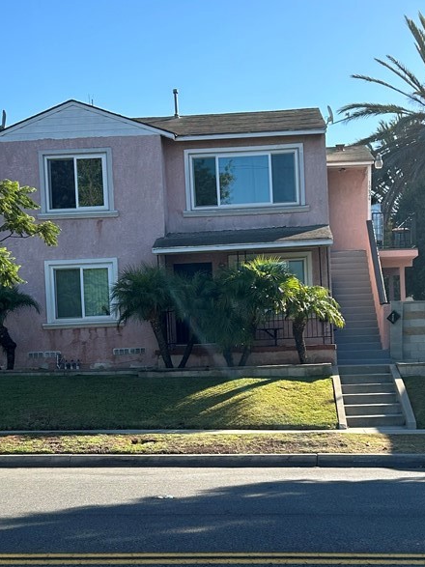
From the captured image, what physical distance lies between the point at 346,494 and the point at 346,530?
2226mm

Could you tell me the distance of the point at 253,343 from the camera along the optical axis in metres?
20.8

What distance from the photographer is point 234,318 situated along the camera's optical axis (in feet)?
63.8

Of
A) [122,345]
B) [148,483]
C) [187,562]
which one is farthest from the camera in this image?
[122,345]

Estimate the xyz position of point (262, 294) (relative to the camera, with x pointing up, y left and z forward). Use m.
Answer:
(-0.24, -1.12, 19.16)

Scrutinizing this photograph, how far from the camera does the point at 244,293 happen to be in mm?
19403

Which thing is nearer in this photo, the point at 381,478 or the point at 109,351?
the point at 381,478

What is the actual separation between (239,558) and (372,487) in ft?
13.3

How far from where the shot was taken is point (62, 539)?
7442 mm

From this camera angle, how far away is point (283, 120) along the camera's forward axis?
24.3 metres

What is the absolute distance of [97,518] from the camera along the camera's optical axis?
27.6 feet

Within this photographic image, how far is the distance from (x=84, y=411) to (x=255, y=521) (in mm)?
9783

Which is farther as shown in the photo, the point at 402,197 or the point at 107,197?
the point at 402,197

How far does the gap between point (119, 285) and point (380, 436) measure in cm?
818

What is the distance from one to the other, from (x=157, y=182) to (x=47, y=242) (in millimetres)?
7395

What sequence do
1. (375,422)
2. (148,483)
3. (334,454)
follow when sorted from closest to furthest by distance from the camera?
(148,483), (334,454), (375,422)

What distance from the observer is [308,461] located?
13192 millimetres

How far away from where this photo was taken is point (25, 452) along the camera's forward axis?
46.1 ft

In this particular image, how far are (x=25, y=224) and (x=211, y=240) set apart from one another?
25.8 ft

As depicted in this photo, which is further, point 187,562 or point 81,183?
point 81,183

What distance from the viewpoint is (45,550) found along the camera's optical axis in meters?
7.06

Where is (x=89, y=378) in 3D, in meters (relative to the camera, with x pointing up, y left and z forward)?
(-2.24, 2.90, 20.16)

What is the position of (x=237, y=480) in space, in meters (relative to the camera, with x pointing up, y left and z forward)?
(-2.64, -0.33, 11.24)
